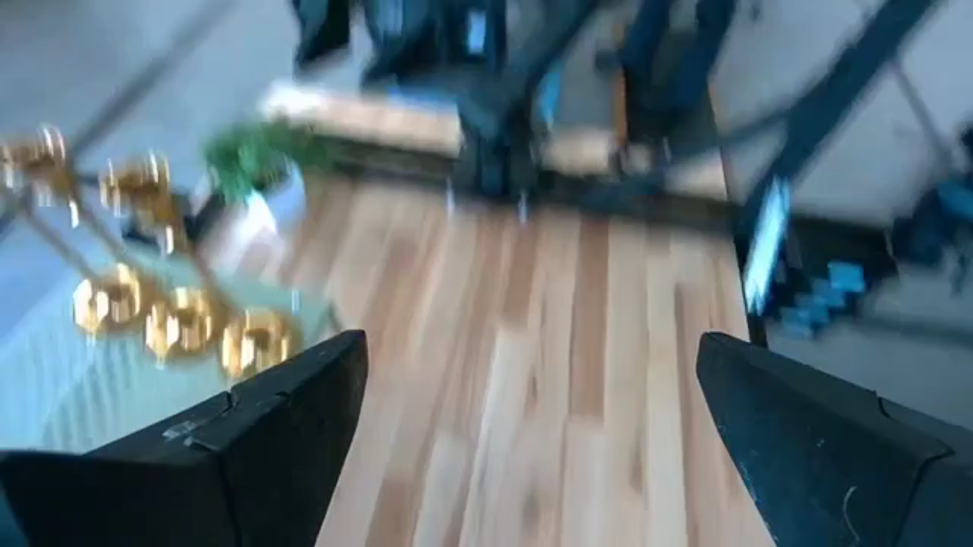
[request] How far away from the fingertips is the tall shiny gold candlestick holder near <113, 297> in centimetres?
[reply] about 43.9 cm
